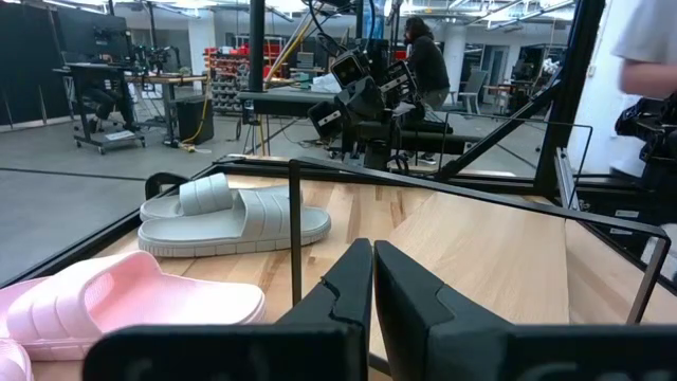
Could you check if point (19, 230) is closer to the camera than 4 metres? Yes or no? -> Yes.
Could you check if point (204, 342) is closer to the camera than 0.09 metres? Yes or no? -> Yes.
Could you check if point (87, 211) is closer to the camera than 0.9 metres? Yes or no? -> No.
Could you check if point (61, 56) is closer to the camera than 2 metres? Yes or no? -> No.
